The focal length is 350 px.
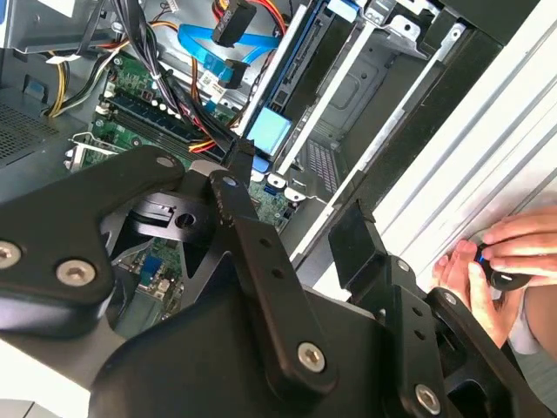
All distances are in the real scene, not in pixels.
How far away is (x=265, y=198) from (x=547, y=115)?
31.5 cm

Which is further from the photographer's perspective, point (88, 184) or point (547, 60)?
point (547, 60)

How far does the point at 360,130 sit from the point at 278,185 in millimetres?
129

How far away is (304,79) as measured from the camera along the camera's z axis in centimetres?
21.3

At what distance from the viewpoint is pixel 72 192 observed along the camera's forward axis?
76 mm

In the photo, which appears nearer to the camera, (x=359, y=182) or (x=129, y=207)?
(x=129, y=207)

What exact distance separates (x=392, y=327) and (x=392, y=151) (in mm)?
147

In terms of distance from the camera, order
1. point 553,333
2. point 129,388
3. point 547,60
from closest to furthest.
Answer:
point 129,388, point 547,60, point 553,333

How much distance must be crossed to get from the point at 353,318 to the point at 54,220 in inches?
2.79

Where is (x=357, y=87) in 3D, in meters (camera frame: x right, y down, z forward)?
(0.083, -0.123, 0.354)

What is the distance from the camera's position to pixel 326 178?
29.0 centimetres

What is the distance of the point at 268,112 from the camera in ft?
0.72

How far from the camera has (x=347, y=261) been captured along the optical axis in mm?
129

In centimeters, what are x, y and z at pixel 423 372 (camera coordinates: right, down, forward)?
(3.1, 3.4, 7.2)

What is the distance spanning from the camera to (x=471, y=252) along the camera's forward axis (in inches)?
16.22

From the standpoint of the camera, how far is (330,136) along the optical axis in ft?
1.24

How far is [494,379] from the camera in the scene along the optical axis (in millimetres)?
85
